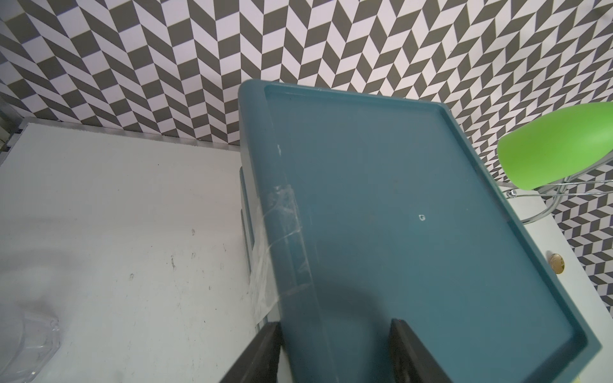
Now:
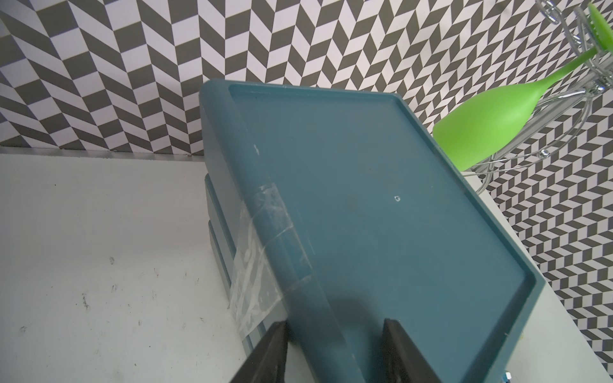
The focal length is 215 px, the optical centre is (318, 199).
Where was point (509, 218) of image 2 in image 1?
[575, 248]
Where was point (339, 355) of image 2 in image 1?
moved
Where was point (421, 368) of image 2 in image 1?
on the gripper
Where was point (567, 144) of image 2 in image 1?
out of view
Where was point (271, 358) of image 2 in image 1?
on the gripper
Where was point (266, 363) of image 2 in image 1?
on the gripper
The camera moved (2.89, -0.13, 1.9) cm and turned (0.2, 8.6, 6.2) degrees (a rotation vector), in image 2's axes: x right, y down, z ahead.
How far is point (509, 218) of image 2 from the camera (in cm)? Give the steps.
In image 1: (575, 248)
Lens distortion: small
Without the rotation = (575, 248) rotated by (-0.2, -8.6, -6.2) degrees = (511, 219)
Disparity in x = 511 - 509 = 2 px, too small to triangulate
Depth ~ 72.0 cm
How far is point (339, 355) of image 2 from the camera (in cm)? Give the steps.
In image 1: it moved, so can't triangulate
Depth ~ 7.3 cm
